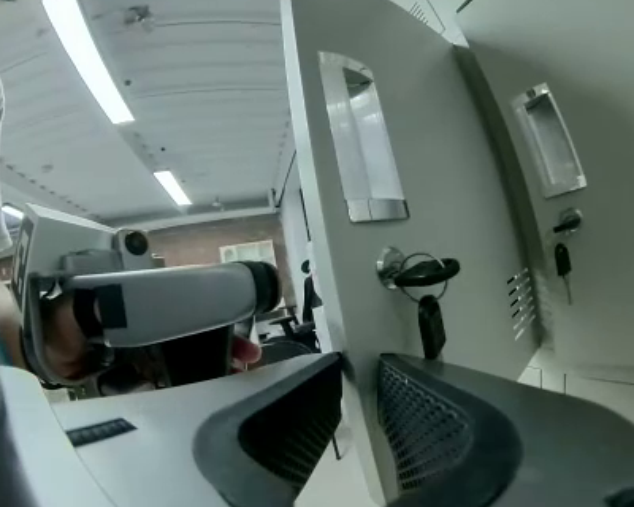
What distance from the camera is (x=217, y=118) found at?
2351 millimetres

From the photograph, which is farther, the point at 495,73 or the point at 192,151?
the point at 192,151

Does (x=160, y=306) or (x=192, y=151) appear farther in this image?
(x=192, y=151)

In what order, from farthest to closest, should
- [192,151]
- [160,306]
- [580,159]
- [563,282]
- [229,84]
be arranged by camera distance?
[192,151] → [229,84] → [563,282] → [580,159] → [160,306]

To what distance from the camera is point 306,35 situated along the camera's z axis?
111 millimetres

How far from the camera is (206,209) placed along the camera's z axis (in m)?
4.601

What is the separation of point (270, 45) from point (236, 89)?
58.5cm

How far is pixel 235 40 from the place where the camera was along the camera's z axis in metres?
1.442

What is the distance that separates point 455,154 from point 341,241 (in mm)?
112

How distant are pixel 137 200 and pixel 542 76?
499.2 cm

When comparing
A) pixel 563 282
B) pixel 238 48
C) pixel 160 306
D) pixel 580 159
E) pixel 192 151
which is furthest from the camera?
pixel 192 151

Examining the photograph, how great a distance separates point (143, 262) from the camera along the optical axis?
0.157 metres

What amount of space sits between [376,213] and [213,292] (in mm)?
81

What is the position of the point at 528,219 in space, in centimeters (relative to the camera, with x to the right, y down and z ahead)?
(21.0, -3.2, 18.3)

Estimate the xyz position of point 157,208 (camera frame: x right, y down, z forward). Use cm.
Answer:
(-309.0, -81.9, 432.0)

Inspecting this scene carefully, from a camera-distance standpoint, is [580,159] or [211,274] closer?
[211,274]

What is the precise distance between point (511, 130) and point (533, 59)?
7.0cm

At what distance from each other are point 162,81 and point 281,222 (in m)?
3.502

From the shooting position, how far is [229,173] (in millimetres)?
3730

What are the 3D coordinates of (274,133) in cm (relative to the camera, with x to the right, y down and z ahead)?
(-57.0, -150.4, 288.1)

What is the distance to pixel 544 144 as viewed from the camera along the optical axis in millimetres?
145

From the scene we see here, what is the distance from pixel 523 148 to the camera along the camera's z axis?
0.162 meters

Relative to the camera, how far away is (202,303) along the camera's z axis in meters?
0.094
